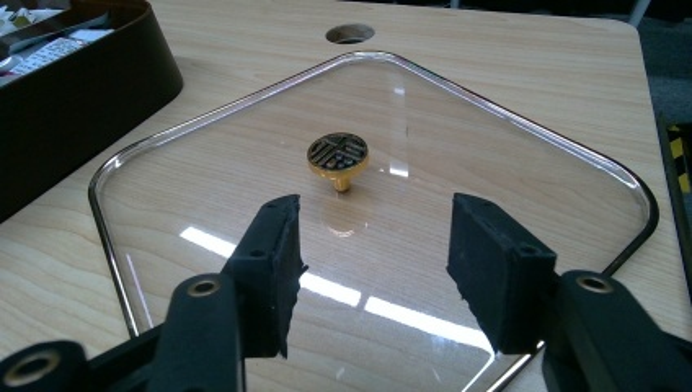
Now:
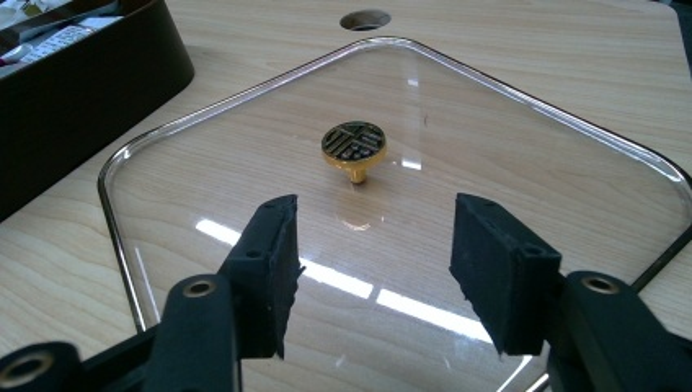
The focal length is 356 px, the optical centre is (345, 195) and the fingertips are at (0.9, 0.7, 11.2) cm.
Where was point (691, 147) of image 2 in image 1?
[648, 157]
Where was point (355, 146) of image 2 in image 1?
[339, 156]
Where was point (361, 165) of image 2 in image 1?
[345, 174]
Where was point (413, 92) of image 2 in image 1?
[395, 104]
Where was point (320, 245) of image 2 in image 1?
[306, 250]
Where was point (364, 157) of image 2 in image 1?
[347, 167]
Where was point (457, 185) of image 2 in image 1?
[436, 192]
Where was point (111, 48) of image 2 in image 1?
[102, 61]
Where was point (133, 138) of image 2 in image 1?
[123, 147]
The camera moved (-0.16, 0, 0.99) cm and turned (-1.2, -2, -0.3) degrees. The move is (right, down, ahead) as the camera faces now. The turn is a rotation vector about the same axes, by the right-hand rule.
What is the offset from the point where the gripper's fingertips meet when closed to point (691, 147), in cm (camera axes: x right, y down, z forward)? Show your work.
In image 1: (648, 157)
Lens distortion: small
Corrected for the turn = (648, 157) rotated by (1.2, 2, 0.3) degrees = (671, 150)
Shift in x = 671 - 691 = -20 px
Pixels from centre = 671 - 345 = 326 px
Depth = (focal length · move right - pixels from centre · move ahead) / shift = (356 · (-0.16) - 326 · 0.99) / (-20) = (-56.96 - 322.74) / (-20) = -379.7 / (-20) = 19.0 cm
Right of the camera = (x - centre x) · depth / focal length = (691 - 345) · 19.0 / 356 = 18.5 cm
Down from the camera = (y - centre y) · depth / focal length = (147 - 195) · 19.0 / 356 = -2.6 cm
From the fingertips = (right, down, depth) - fingertips = (18.5, -2.6, 19.0) - (0.9, 0.7, 11.2) = (17.6, -3.3, 7.8) cm
Between the fingers? no
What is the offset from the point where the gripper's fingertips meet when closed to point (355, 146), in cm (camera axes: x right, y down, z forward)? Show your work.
In image 1: (339, 156)
Lens distortion: small
Corrected for the turn = (339, 156) rotated by (1.2, 2, 0.3) degrees = (352, 148)
Shift in x = 352 - 355 = -3 px, too small to triangulate
Estimated depth ≈ 17.6 cm
Right of the camera = (x - centre x) · depth / focal length = (355 - 345) · 17.6 / 356 = 0.5 cm
Down from the camera = (y - centre y) · depth / focal length = (146 - 195) · 17.6 / 356 = -2.4 cm
From the fingertips = (right, down, depth) - fingertips = (0.5, -2.4, 17.6) - (0.9, 0.7, 11.2) = (-0.4, -3.1, 6.4) cm
Between the fingers? no
